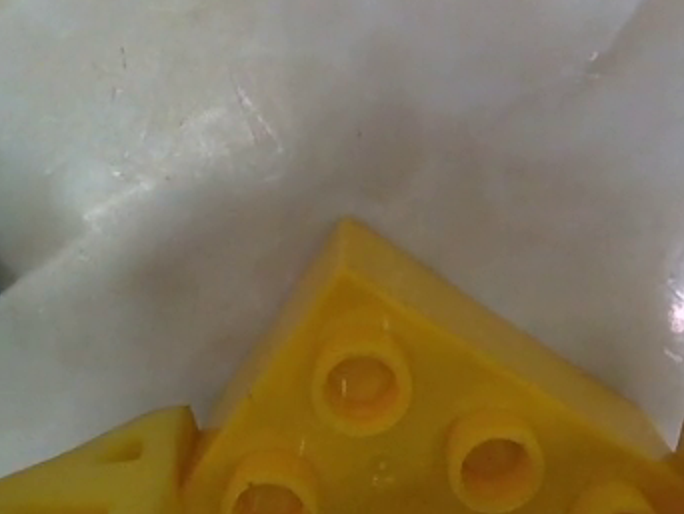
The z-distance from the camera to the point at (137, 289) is 9.9 cm.
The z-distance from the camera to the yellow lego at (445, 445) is 8.2 cm.
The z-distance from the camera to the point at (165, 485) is 8.0 cm.
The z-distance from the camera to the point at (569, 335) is 9.9 cm.
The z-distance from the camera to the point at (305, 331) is 8.0 cm.
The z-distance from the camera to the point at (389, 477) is 8.3 cm.
